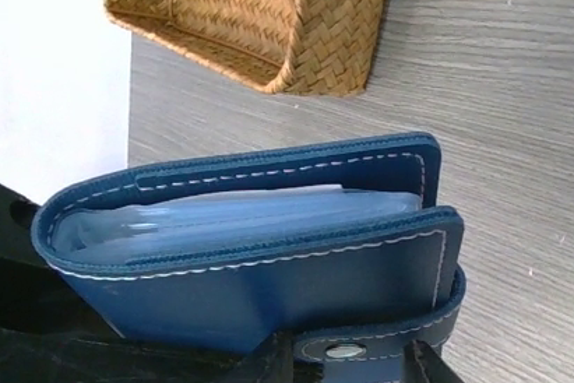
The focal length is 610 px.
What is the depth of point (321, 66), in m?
0.328
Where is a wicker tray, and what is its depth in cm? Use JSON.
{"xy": [266, 11], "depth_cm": 41.6}
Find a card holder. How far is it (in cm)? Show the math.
Position in the image: (356, 284)
Edge pixels: (82, 297), (458, 252)
Span in pixels = sqrt((458 - 82)^2 + (297 - 252)^2) = 379 px
Real span ≈ 7.0 cm
Depth = focal length * real span / span in pixels = 610 * 7.0 / 379 = 11.3 cm
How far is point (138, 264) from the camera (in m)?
0.105
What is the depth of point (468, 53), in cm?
30.4
